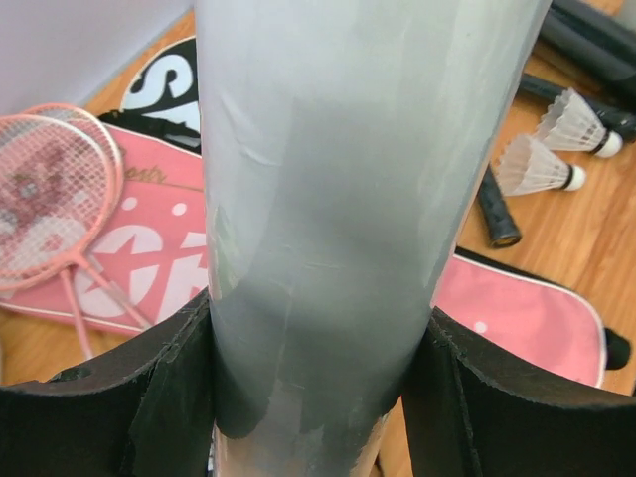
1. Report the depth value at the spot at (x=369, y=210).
70 millimeters
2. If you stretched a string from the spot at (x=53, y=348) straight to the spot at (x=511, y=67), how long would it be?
485 millimeters
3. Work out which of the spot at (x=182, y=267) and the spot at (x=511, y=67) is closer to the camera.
The spot at (x=511, y=67)
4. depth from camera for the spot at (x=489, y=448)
66 millimeters
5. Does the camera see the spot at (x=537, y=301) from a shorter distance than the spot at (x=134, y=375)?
No
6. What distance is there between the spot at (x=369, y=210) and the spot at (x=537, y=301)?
357 millimeters
